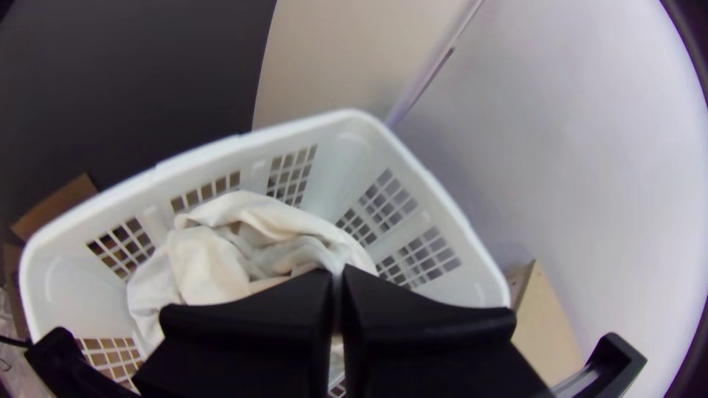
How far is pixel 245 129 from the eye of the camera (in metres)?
1.08

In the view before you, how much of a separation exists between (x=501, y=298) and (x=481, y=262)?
69 millimetres

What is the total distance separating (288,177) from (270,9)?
2.143 ft

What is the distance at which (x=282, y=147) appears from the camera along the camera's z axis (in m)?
0.33

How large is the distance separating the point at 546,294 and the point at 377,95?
1.874ft

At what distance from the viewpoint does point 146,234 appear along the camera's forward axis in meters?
0.25

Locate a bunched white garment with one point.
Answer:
[258, 221]

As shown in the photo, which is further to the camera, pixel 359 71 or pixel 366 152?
pixel 359 71

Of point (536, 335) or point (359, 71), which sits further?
point (359, 71)

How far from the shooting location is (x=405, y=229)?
0.42 meters

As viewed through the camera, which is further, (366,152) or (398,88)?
(398,88)

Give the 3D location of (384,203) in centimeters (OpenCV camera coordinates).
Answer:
(8.3, -0.2, 43.4)

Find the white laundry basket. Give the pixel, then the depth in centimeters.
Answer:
(354, 119), 38.7 centimeters

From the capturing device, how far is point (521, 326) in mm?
285

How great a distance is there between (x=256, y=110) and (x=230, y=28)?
0.43m

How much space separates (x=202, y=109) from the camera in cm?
80.8

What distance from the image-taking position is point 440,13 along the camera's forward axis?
341mm

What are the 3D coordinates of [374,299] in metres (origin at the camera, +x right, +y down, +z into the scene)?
(0.010, 0.024, 0.061)

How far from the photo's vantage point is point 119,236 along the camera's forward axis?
224 mm
